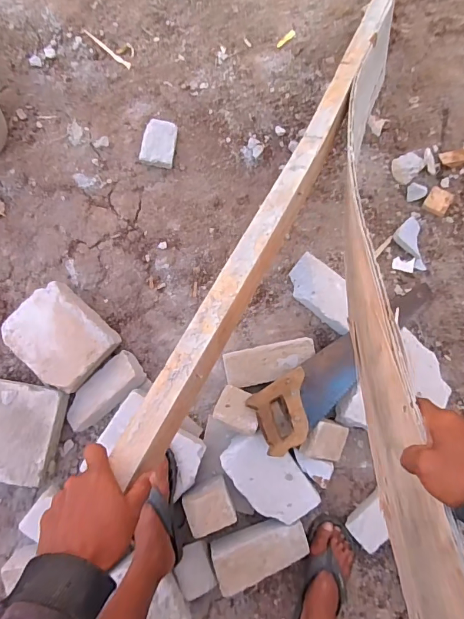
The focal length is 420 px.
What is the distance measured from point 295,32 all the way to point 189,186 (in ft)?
1.568

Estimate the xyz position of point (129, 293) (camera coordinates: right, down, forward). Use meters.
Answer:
(-0.236, -0.036, 0.980)

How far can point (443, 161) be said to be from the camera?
1.058 meters

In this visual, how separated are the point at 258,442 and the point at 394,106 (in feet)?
2.946

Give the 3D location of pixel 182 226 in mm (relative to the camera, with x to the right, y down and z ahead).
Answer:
(-118, -197, 1011)

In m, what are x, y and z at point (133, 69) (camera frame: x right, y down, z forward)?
(-0.244, -0.593, 1.051)

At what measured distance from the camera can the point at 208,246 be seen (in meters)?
1.010

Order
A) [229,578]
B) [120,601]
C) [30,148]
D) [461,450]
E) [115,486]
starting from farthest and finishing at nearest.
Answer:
[30,148], [229,578], [120,601], [115,486], [461,450]

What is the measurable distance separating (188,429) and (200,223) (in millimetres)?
481

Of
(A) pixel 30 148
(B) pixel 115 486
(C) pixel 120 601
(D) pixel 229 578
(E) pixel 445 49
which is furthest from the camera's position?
(E) pixel 445 49

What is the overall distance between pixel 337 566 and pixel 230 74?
1.175m

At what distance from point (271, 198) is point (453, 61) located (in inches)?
32.83

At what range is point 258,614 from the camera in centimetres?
92.4

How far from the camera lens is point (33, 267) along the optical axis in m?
0.984

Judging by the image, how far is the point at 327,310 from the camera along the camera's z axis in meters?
0.928

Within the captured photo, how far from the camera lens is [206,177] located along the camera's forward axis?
1.049 meters

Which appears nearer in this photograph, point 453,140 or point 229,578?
point 229,578

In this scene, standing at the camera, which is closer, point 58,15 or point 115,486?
point 115,486

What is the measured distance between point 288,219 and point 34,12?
89.8 cm

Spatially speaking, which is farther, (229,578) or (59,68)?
(59,68)

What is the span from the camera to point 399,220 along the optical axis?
107.1 cm

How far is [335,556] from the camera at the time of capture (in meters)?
0.921

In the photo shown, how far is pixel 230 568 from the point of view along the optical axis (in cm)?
83.7
